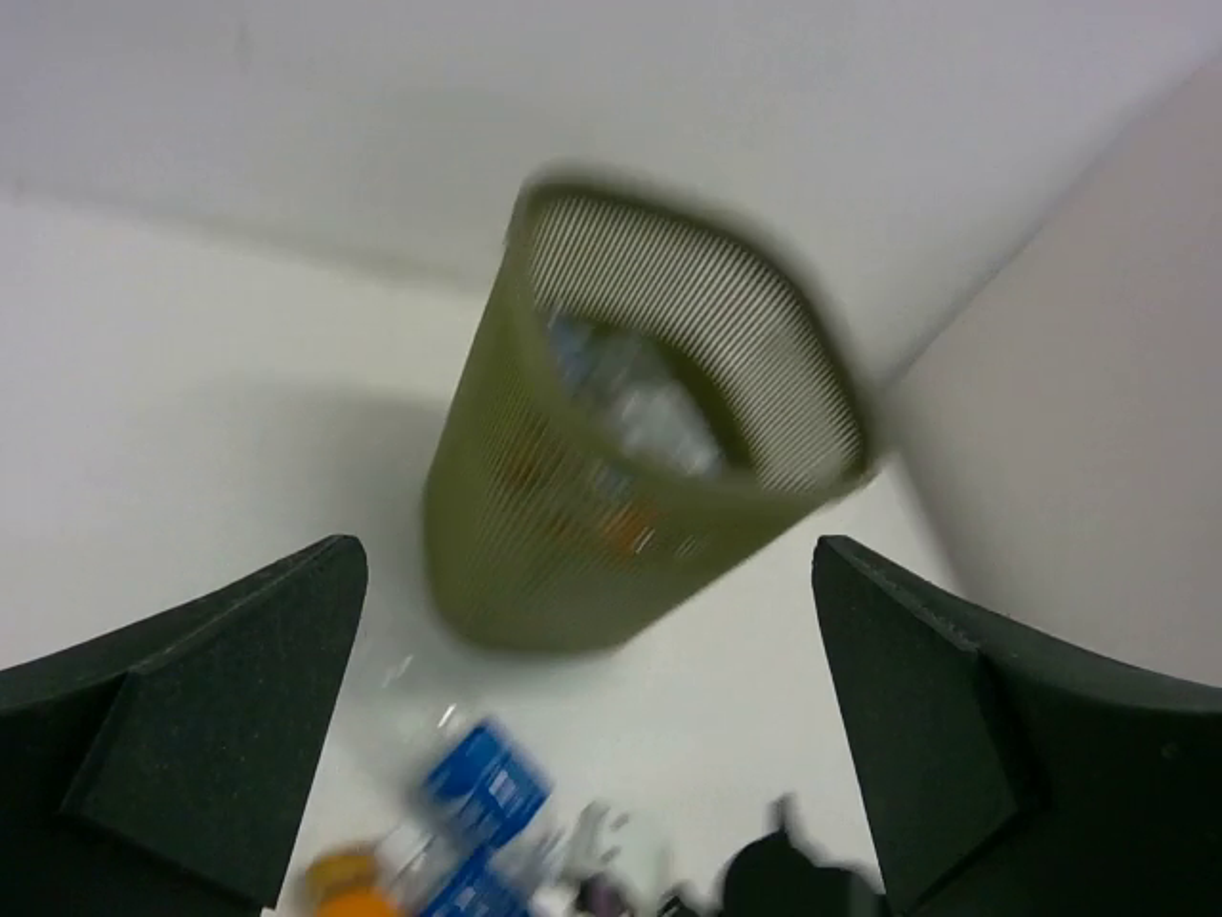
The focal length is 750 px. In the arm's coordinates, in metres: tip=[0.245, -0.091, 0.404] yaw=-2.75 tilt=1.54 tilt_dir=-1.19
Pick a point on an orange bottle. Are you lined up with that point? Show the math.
Orange bottle: pixel (340, 877)
Going straight down, the gripper lands at: (323, 859)
Offset right in the image ≈ 0.012 m
Offset up in the image ≈ -0.010 m
Image right, in the arm's axes = (cos(yaw), sin(yaw)) = (cos(-2.75), sin(-2.75)) = (-0.924, -0.382)
Image up, in the arm's axes = (-sin(yaw), cos(yaw)) = (0.382, -0.924)
Move = offset right × image right + offset up × image up = 0.012 × (-0.924, -0.382) + (-0.010) × (0.382, -0.924) = (-0.015, 0.005) m
Goal = tip + move = (0.245, -0.091) + (-0.015, 0.005) = (0.230, -0.086) m
Length of the move = √((-0.015)² + 0.005²) = 0.016 m
Lined up (within 0.02 m)? 0.016 < 0.02, so yes
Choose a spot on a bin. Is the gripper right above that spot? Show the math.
Bin: pixel (566, 539)
Going straight down, the gripper lands at: (323, 859)
Offset right in the image ≈ 0.081 m
Offset up in the image ≈ 0.148 m
Image right, in the arm's axes = (cos(yaw), sin(yaw)) = (cos(-2.75), sin(-2.75)) = (-0.924, -0.382)
Image up, in the arm's axes = (-sin(yaw), cos(yaw)) = (0.382, -0.924)
Move = offset right × image right + offset up × image up = 0.081 × (-0.924, -0.382) + 0.148 × (0.382, -0.924) = (-0.018, -0.168) m
Goal = tip + move = (0.245, -0.091) + (-0.018, -0.168) = (0.227, -0.259) m
Length of the move = √((-0.018)² + (-0.168)²) = 0.169 m
Lined up (within 0.02 m)? 0.169 ≥ 0.02, so no
